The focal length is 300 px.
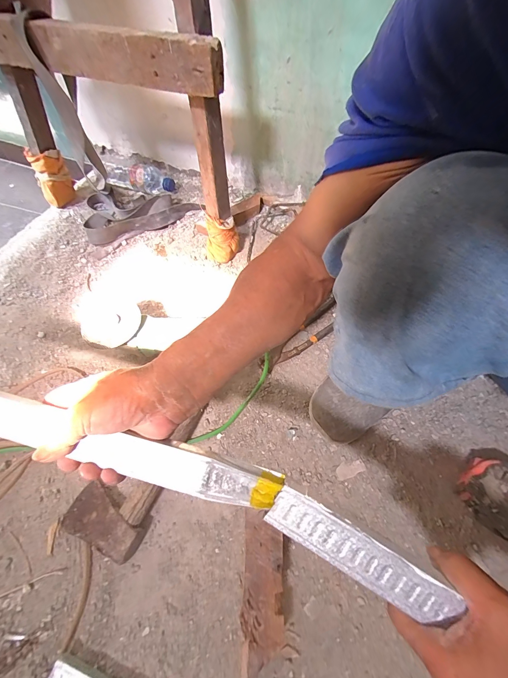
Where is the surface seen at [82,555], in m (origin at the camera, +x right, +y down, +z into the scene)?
(-0.233, 0.295, 0.403)

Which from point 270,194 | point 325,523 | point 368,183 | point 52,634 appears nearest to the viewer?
point 368,183

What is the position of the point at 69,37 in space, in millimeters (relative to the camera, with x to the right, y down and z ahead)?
(-260, -426, 420)

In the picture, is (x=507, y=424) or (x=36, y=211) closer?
(x=507, y=424)

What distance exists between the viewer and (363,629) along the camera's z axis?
0.358 metres

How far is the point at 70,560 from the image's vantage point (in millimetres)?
401

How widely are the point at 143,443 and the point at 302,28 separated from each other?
0.671 meters

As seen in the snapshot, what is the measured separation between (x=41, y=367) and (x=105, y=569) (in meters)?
0.362

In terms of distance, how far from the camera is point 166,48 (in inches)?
15.24

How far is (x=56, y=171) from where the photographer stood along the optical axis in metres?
0.698

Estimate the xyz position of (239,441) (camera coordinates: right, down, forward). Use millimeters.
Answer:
(-24, 162, 471)

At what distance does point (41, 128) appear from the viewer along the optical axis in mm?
642

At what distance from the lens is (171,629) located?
363 mm

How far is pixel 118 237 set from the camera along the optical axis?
71.0 centimetres

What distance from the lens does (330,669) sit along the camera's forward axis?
34.1cm

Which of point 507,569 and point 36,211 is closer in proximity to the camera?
point 507,569

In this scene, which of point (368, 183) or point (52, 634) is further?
point (52, 634)

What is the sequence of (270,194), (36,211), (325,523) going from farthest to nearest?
(36,211) > (270,194) > (325,523)

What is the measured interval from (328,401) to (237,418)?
0.150 m

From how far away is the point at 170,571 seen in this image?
394mm

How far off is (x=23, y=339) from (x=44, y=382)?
11.5 cm

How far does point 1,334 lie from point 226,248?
0.484 metres

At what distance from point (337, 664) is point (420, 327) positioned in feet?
1.380
